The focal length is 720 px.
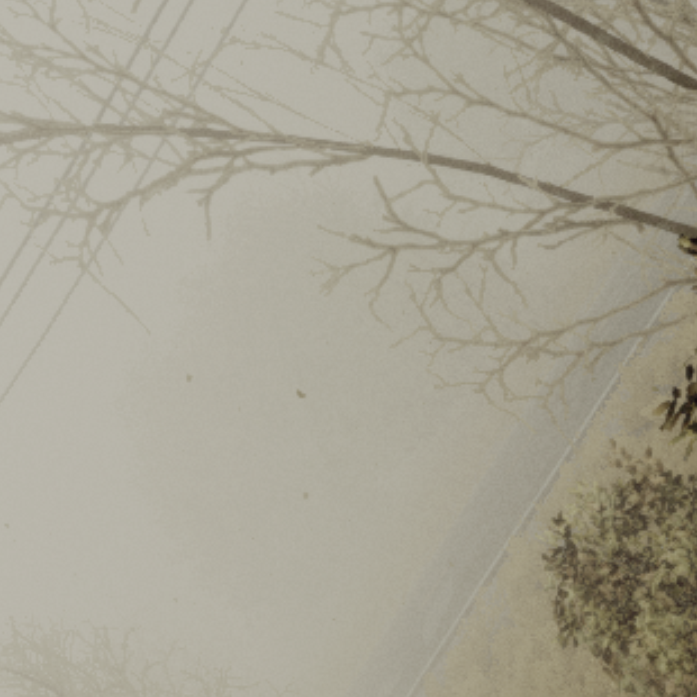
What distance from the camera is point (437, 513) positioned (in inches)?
1193

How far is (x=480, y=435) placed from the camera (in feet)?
98.1

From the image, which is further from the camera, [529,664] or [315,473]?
[315,473]

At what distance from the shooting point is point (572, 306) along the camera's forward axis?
26.9 meters

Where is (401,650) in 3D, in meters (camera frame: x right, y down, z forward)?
(1.55, 8.74, 22.72)

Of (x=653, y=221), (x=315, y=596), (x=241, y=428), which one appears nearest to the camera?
(x=653, y=221)

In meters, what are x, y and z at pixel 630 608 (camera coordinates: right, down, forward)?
(2.79, 2.51, 7.57)

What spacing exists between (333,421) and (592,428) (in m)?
21.8

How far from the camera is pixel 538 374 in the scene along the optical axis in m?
27.5

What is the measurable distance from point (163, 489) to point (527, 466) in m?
31.6

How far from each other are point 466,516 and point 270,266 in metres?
18.0

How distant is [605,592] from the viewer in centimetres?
751

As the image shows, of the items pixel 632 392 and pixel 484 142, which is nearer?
pixel 632 392

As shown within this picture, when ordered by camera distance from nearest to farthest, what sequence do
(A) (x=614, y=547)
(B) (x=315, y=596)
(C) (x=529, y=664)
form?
1. (A) (x=614, y=547)
2. (C) (x=529, y=664)
3. (B) (x=315, y=596)

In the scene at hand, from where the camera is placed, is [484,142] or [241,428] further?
[484,142]

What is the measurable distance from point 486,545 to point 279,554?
96.4 feet

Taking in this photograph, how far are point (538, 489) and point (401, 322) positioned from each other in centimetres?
1439

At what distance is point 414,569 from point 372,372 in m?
13.2

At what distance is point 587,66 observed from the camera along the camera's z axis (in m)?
5.69
